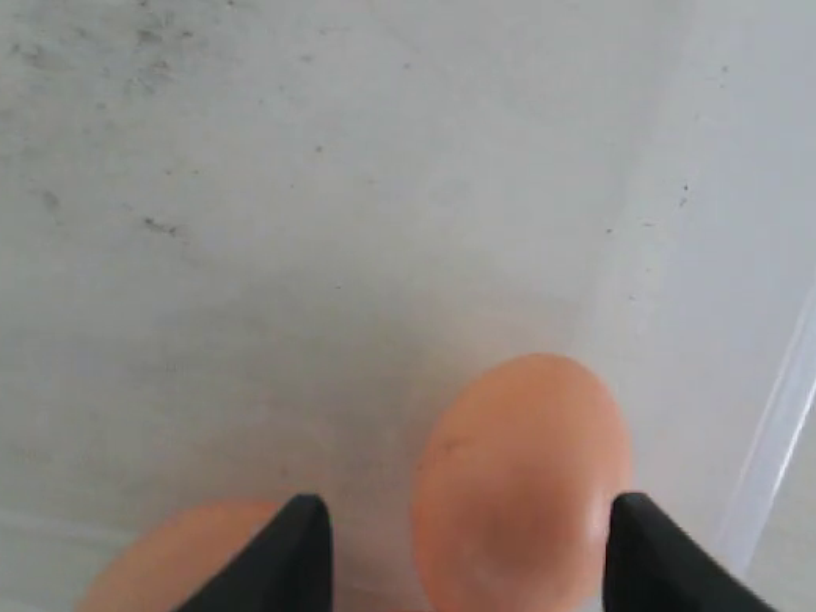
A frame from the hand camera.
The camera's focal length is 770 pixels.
Input: At what distance from the camera does the brown egg at (526, 463) appear? (in centimetres)
Output: 13.8
Input: how far left or right do the fingers have to go to be in line with the brown egg at (526, 463)
(in centimetres)
Output: right: 1.0
Input: Estimate the vertical offset, in the gripper frame, from the end-effector axis to the brown egg at (526, 463). (in centimetres)
Output: up: 0.4
